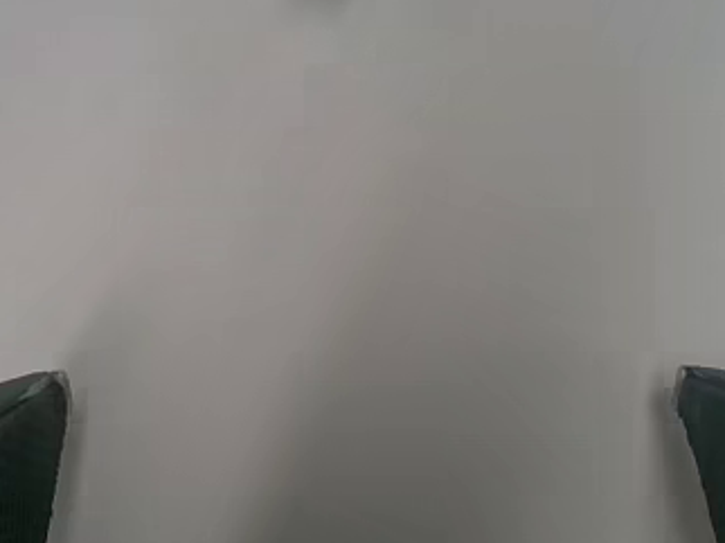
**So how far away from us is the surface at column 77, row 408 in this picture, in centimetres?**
Its depth is about 10.3 cm.

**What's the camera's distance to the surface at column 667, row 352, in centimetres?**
Depth: 10.8 cm.

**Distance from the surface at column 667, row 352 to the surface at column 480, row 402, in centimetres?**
2.3 cm or so.

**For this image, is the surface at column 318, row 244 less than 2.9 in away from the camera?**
No

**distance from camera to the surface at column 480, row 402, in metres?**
0.105 m from the camera.

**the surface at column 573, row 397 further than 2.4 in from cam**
Yes

